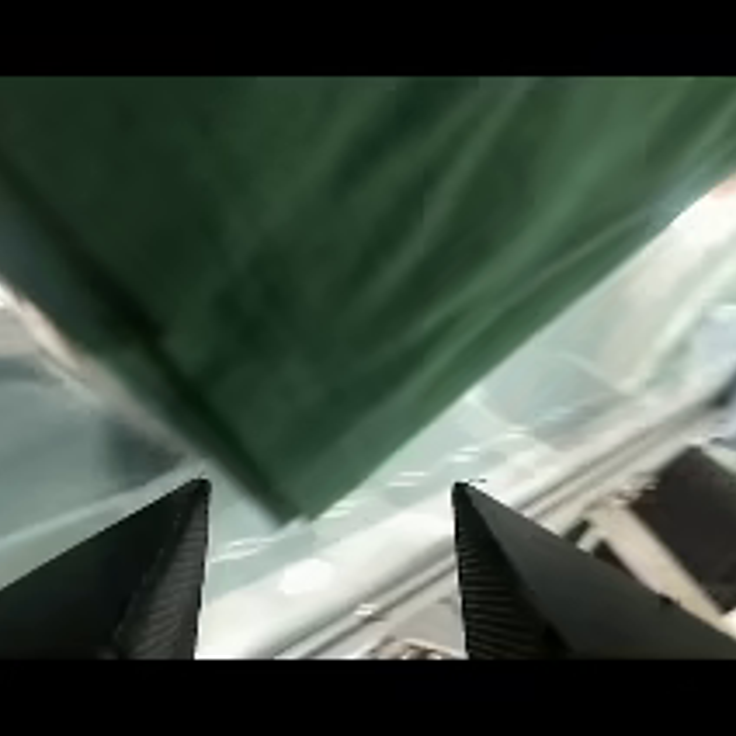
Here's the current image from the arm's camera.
Measured from the camera, the closer of pixel 1,265 and pixel 175,262 is pixel 1,265.
The difference in camera distance, pixel 335,623 minus pixel 237,237, is 163 mm.
